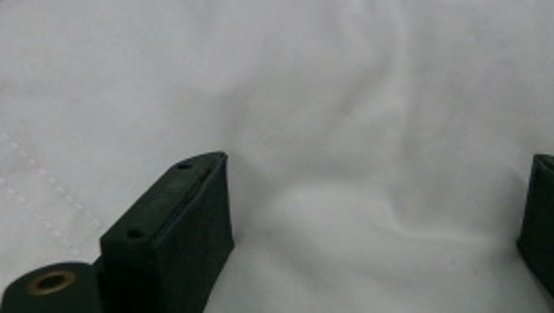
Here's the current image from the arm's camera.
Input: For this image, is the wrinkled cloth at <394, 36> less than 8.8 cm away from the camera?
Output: nope
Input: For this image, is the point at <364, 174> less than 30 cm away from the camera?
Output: yep
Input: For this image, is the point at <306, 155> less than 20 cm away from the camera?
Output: yep
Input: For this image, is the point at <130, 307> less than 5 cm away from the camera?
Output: nope
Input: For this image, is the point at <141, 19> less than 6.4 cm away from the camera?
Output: nope
